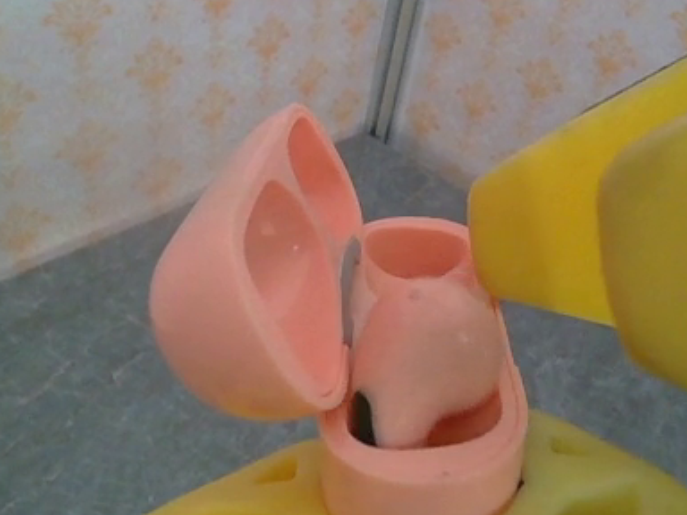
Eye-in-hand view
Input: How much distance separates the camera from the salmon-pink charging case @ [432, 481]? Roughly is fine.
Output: 6 cm
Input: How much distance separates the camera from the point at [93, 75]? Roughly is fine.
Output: 62 cm
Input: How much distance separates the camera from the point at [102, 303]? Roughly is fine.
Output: 65 cm
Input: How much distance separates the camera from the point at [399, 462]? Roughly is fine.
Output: 6 cm
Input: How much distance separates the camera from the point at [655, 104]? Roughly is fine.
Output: 9 cm
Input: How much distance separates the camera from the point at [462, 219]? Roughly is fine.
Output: 82 cm
